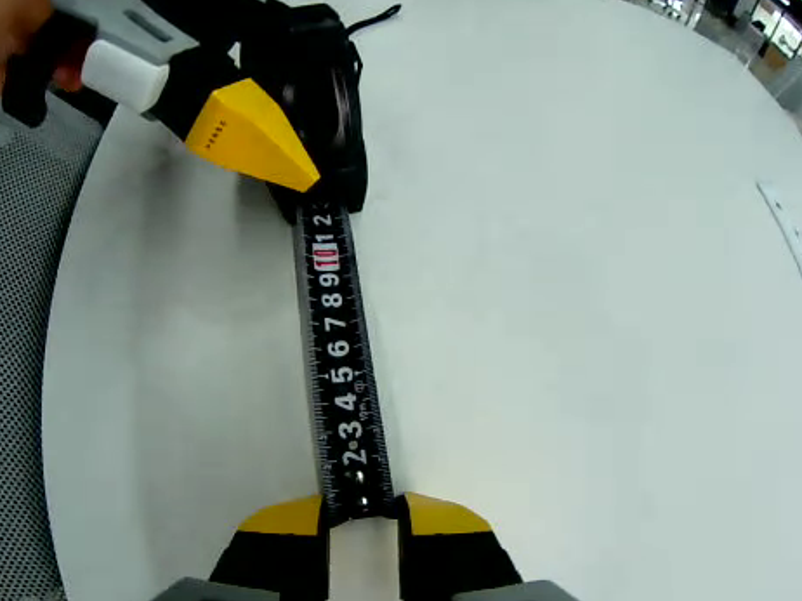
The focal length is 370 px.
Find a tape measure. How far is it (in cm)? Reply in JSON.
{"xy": [353, 466], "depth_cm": 11.7}
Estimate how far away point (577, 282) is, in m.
0.15
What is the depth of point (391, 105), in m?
0.20
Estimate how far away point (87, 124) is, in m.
0.22
